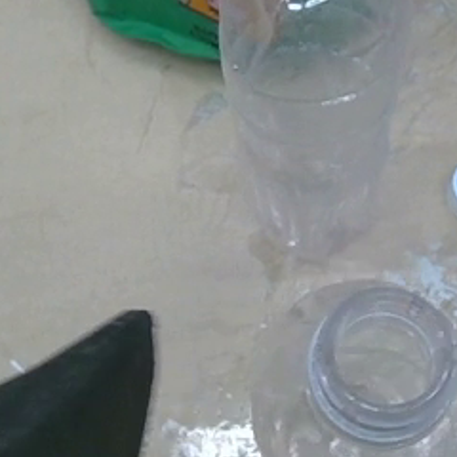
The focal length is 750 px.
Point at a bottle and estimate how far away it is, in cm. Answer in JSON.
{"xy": [317, 0], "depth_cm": 21.0}
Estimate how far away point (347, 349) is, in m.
0.353
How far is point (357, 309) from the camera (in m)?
0.359
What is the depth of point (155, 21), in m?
0.385
